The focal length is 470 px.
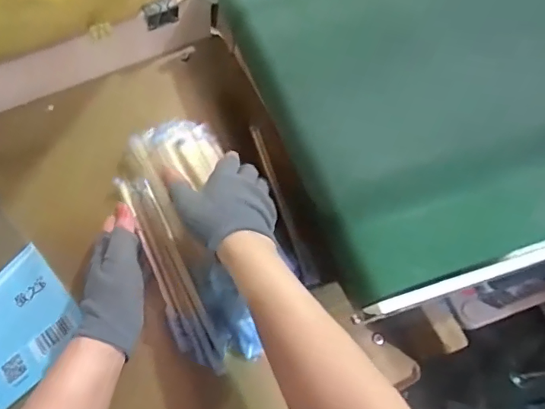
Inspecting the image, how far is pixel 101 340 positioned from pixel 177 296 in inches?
4.95

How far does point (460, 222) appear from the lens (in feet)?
1.558

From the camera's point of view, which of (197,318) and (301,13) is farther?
(301,13)

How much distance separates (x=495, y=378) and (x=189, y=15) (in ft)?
2.967

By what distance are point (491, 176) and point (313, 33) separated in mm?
226

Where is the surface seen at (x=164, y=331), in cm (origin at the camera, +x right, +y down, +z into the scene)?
(-11.8, 13.8, 48.7)

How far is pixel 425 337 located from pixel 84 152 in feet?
1.474

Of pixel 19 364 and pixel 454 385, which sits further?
pixel 454 385

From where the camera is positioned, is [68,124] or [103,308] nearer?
[103,308]

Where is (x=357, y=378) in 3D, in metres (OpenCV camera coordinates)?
(0.055, 0.119, 0.326)

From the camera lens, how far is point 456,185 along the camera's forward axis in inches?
19.30

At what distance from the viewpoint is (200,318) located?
0.468 m

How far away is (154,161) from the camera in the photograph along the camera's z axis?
20.12 inches

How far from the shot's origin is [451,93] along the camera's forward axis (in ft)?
1.739

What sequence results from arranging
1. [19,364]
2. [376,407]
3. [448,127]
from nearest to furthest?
[376,407]
[19,364]
[448,127]

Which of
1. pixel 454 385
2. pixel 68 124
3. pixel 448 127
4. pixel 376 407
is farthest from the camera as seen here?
pixel 454 385

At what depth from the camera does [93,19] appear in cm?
52.8

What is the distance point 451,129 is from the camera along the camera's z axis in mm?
511

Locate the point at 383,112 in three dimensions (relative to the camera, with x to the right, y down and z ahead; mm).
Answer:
(106, -90, 510)

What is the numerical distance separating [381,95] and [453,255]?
0.174 metres

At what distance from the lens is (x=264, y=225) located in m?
0.444

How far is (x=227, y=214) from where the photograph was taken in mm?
422

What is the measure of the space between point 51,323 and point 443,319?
390mm
